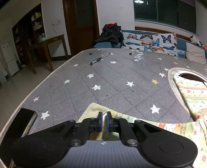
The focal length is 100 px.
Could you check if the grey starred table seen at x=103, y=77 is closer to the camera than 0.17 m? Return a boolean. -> false
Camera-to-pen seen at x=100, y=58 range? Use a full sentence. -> From the viewpoint of this photo, the pen seen at x=100, y=58 is 0.402 m away.
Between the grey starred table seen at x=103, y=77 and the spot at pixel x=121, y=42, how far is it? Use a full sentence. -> The Euclidean distance from the spot at pixel x=121, y=42 to the grey starred table seen at x=103, y=77 measures 1.640 m.
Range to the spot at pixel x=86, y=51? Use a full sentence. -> The range from the camera to the spot at pixel x=86, y=51 is 0.553 m.
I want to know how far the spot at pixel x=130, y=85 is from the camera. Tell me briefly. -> The depth of the spot at pixel x=130, y=85 is 0.247 m.
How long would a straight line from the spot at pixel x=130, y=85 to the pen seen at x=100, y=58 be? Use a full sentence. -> The straight-line distance between the spot at pixel x=130, y=85 and the pen seen at x=100, y=58 is 0.216 m.
